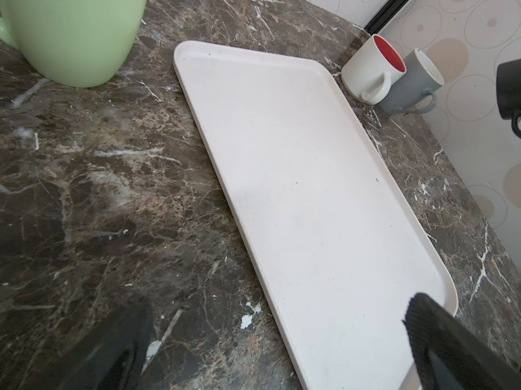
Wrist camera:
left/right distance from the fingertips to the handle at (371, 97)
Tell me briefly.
Best guess: 164 mm right.
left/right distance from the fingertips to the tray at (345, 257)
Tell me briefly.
Best guess: 73 mm right.
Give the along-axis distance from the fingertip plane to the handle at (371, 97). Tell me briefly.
382 mm.
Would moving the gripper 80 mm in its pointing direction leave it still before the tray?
Yes.
